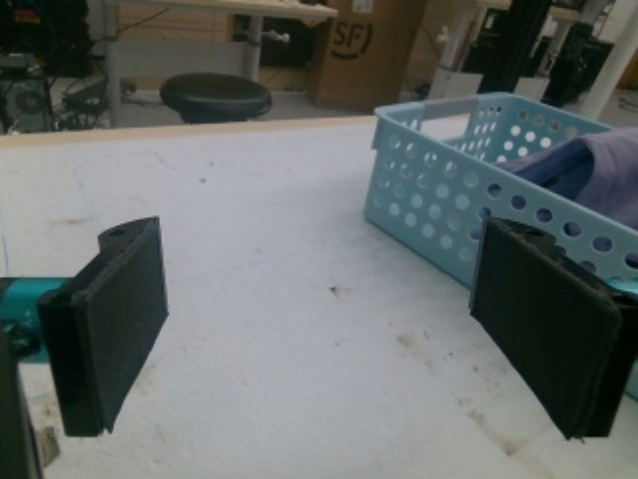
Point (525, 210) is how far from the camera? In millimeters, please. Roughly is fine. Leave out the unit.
252
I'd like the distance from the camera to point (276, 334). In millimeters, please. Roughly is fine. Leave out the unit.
229
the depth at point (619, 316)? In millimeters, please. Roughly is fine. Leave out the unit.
68
